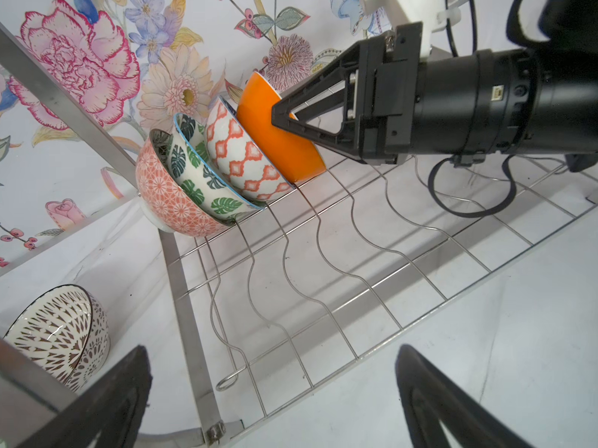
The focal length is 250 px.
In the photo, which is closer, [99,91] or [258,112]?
[258,112]

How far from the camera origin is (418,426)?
0.087 m

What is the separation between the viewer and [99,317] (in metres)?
0.235

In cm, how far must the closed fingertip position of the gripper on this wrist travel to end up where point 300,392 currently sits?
15.1

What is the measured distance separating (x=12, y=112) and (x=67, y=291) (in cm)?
23.7

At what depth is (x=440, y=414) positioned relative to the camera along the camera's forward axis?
0.252 ft

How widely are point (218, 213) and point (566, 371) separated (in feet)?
0.944

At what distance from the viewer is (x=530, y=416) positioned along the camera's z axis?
0.194m

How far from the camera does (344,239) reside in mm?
282

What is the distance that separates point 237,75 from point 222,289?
0.320 m

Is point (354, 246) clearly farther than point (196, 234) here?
Yes

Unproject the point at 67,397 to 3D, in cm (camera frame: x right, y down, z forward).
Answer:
(-8.9, 6.3, 8.9)

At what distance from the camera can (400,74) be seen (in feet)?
0.486

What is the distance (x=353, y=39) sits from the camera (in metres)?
0.466

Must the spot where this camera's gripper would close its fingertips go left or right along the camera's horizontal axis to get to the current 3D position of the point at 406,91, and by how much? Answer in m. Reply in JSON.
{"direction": "right", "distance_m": 0.071}

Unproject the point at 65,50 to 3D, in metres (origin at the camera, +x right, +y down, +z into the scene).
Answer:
(-0.288, -0.200, 0.278)

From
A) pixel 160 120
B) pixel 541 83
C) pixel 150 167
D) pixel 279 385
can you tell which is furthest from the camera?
pixel 160 120

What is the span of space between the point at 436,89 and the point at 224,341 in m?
0.259

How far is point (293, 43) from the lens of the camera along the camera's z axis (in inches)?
16.34

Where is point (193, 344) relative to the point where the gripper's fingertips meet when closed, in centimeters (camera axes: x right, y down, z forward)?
(-7.6, 4.3, 10.3)

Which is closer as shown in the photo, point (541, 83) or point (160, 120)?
point (541, 83)

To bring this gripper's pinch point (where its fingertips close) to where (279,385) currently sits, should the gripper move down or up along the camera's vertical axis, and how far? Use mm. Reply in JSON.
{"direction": "down", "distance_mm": 85}

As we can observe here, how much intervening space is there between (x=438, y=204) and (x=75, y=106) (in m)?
0.366

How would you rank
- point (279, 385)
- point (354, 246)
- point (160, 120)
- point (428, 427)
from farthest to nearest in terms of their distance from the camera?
1. point (160, 120)
2. point (354, 246)
3. point (279, 385)
4. point (428, 427)

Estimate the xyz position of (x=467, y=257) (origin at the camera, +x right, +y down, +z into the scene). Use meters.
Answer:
(0.155, 0.028, 0.252)

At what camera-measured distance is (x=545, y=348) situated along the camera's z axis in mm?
211

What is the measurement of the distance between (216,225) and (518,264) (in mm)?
271
